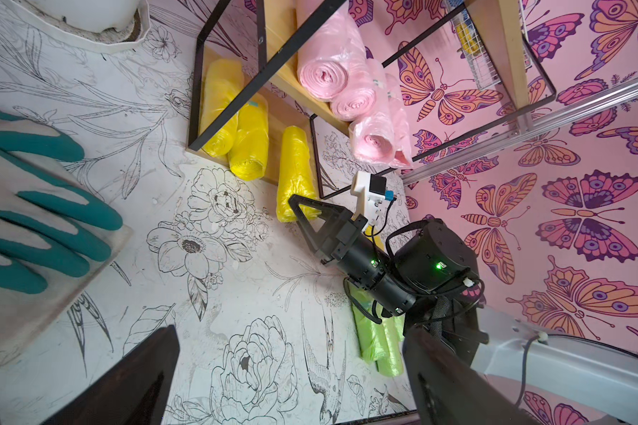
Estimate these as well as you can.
If you rotated the image a full 360 degrees, which side of the teal-fingered glove at [15, 202] would the labelled yellow roll at [223, 83] be on, left or right? Answer: right
Under the rule 'ignore the teal-fingered glove at [15, 202] unless it is the farther of it and the labelled yellow roll at [223, 83] from the lens', is the teal-fingered glove at [15, 202] ignored? Answer: yes
Pushing it toward the image centre, which direction does the teal-fingered glove at [15, 202] go: right or left? Answer: right
If the only one of the labelled yellow roll at [223, 83] and the teal-fingered glove at [15, 202] left unmoved is the one nearest the lens, is the teal-fingered glove at [15, 202] left unmoved? Answer: yes
